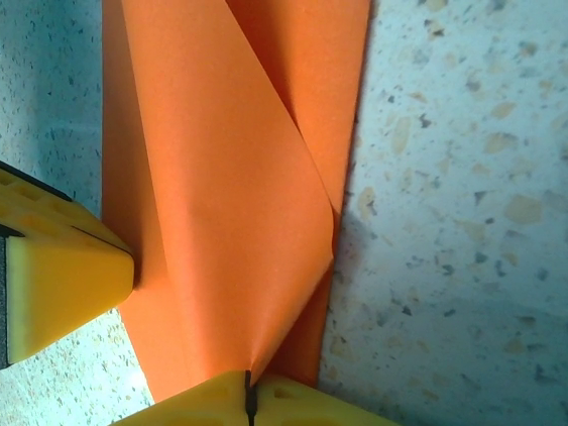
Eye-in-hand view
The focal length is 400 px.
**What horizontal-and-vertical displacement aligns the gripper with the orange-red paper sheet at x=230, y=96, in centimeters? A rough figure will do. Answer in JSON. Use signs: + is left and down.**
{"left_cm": 0, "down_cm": -6}

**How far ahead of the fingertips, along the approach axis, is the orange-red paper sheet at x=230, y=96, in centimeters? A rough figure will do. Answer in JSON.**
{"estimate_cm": 2}

